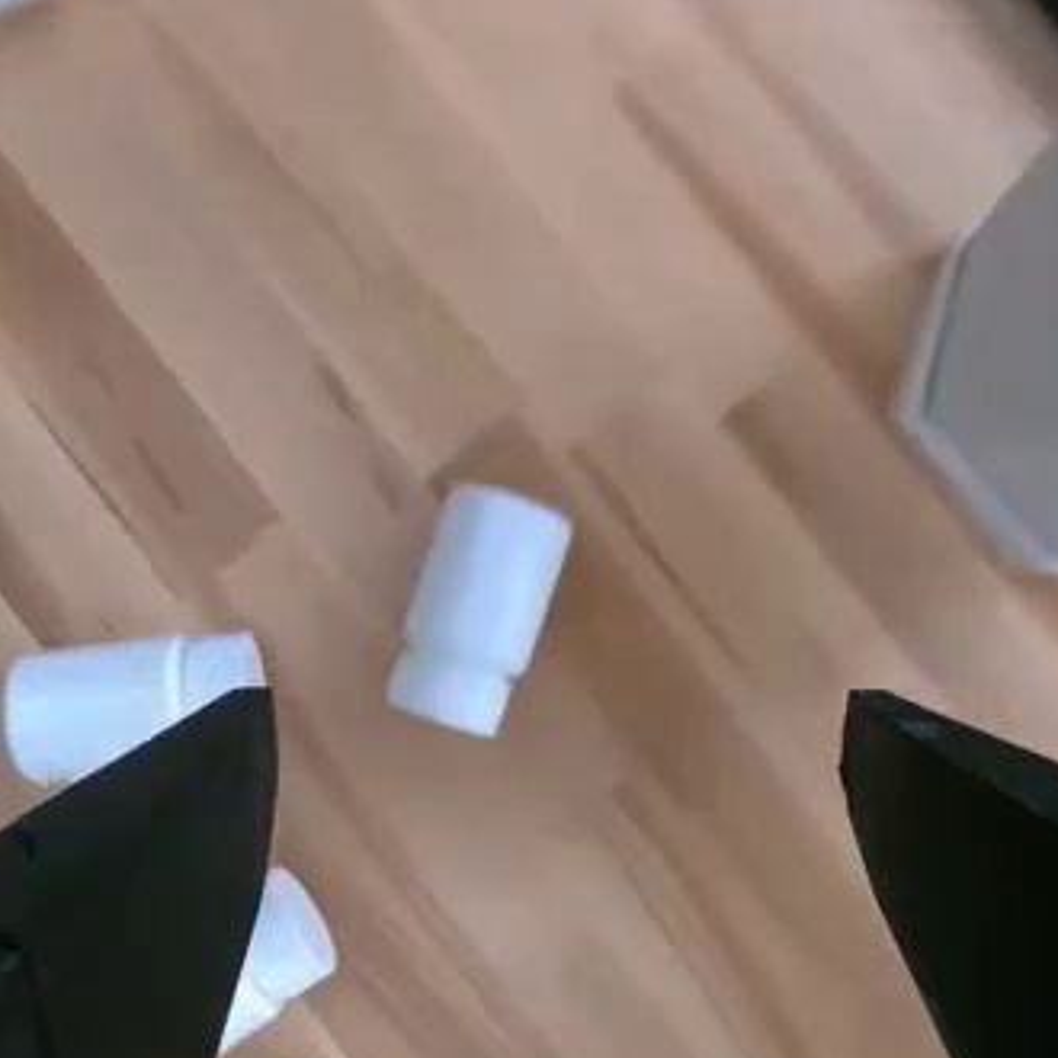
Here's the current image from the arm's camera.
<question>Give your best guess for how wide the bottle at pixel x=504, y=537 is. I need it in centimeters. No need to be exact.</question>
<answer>4 cm</answer>
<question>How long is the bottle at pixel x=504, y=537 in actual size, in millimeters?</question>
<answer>71 mm</answer>
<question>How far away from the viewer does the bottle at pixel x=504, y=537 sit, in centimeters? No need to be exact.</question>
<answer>31 cm</answer>
